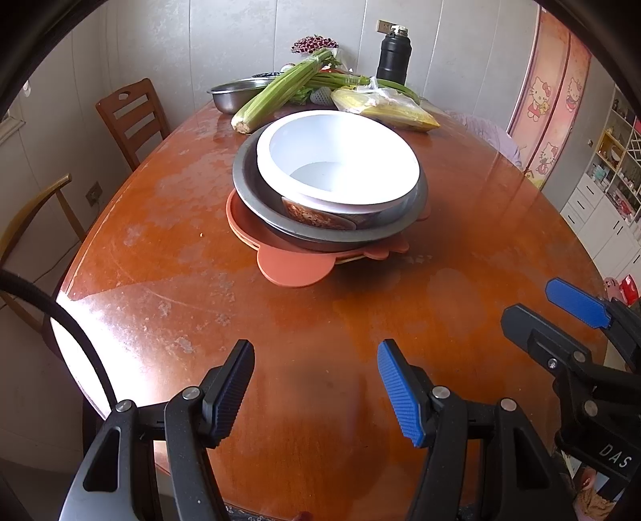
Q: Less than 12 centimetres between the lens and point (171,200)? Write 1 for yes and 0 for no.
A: 0
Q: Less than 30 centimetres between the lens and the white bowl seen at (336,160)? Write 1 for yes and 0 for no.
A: 1
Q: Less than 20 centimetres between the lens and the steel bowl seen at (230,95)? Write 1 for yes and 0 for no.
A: 0
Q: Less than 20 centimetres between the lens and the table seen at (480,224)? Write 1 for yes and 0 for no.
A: 0
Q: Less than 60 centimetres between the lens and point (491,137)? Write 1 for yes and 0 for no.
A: 0
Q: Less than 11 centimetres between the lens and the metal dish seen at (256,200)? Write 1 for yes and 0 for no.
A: 0
